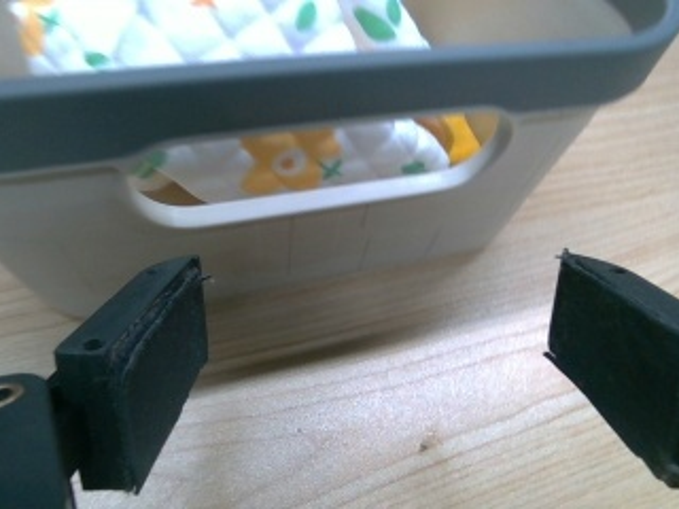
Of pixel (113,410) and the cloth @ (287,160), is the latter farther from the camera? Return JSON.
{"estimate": true}
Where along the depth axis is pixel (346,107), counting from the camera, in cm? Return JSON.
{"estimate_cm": 8.7}
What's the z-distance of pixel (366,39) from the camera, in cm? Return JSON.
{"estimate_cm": 14.2}
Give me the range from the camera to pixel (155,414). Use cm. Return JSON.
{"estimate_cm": 7.3}
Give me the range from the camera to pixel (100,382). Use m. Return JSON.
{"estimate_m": 0.063}
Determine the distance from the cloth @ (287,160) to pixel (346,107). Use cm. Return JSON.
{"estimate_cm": 4.7}
